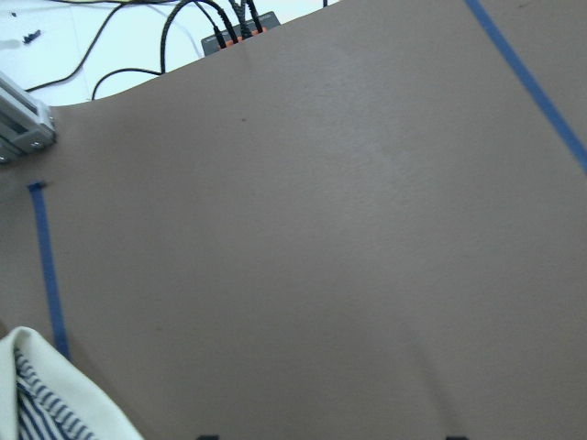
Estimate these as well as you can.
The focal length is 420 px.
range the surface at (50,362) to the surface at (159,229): 118 mm.
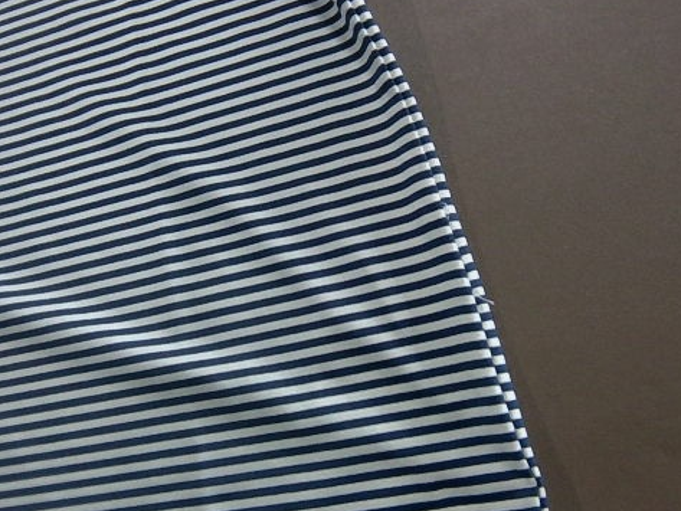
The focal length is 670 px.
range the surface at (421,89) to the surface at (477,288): 82 mm.
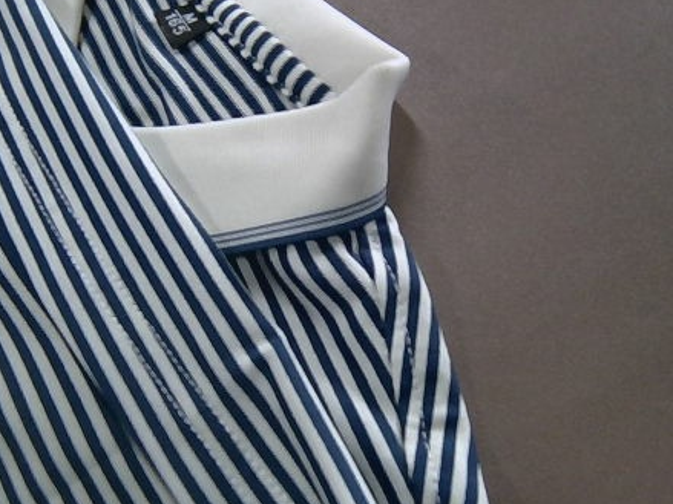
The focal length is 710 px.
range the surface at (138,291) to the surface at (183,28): 91 mm.
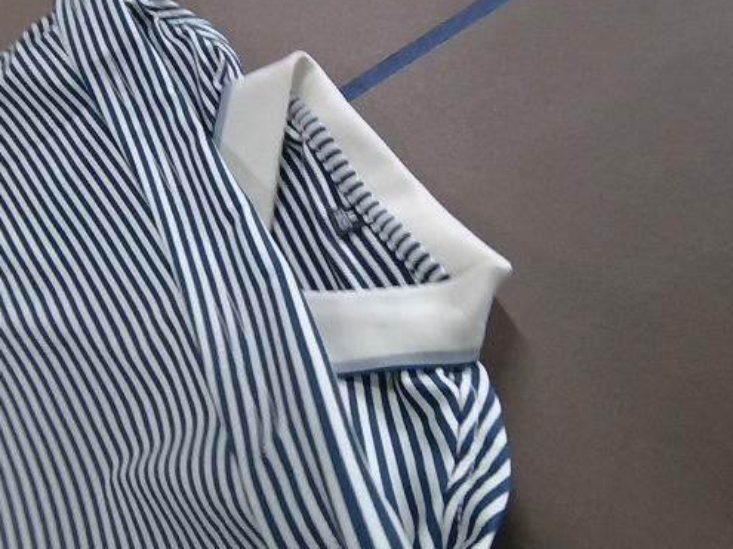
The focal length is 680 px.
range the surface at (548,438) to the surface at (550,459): 8 mm.
